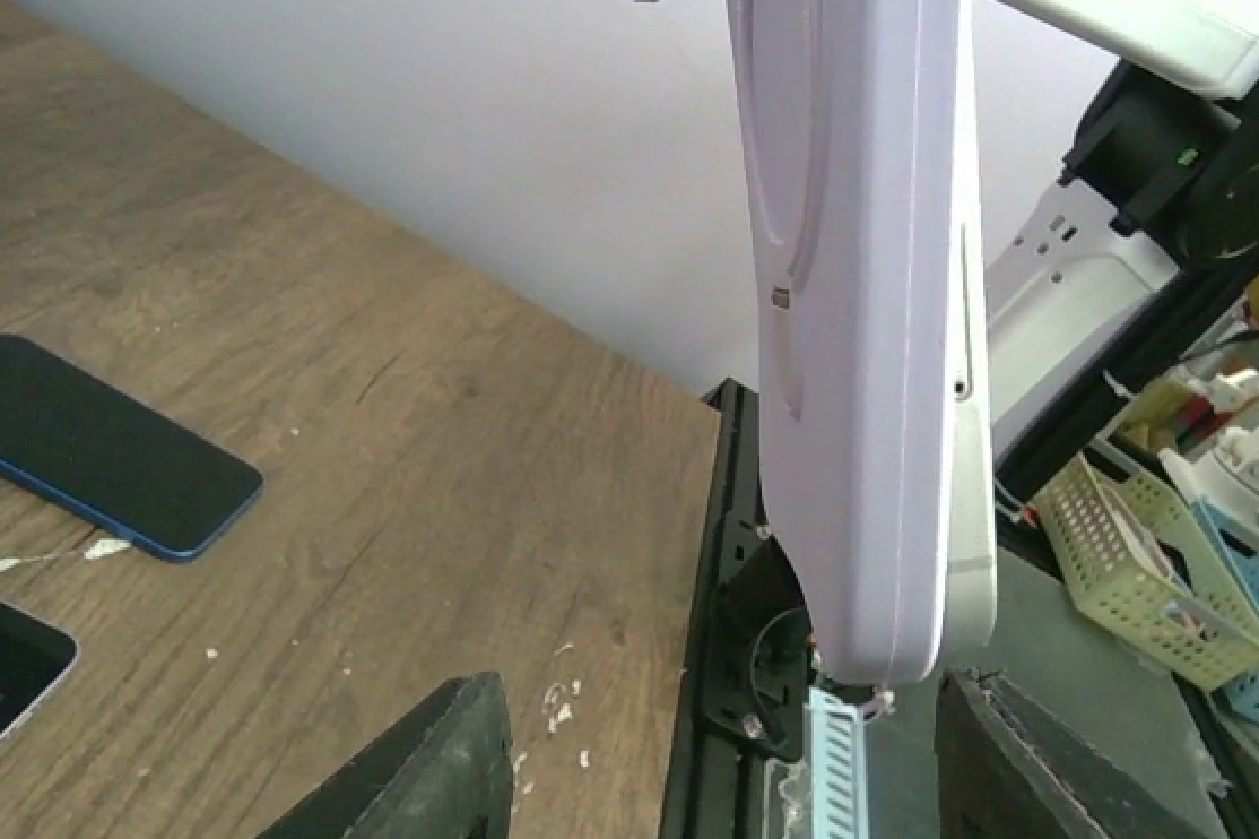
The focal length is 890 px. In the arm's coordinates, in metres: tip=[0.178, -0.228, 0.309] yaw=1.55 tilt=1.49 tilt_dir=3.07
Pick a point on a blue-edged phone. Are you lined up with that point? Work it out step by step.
Blue-edged phone: pixel (66, 437)
Where the gripper would land if lowered straight down: below the image
Error right in the image ≈ -0.193 m
Error up in the image ≈ 0.284 m
Image right, in the arm's axes = (cos(yaw), sin(yaw)) = (cos(1.55), sin(1.55)) = (0.021, 1.000)
Image up, in the arm's axes = (-sin(yaw), cos(yaw)) = (-1.000, 0.021)
Move = error right × image right + error up × image up = -0.193 × (0.021, 1.000) + 0.284 × (-1.000, 0.021) = (-0.288, -0.187) m
Goal = tip + move = (0.178, -0.228) + (-0.288, -0.187) = (-0.110, -0.415) m
Distance to move = √((-0.288)² + (-0.187)²) = 0.343 m
Lined up (within 0.02 m)? 0.343 ≥ 0.02, so no
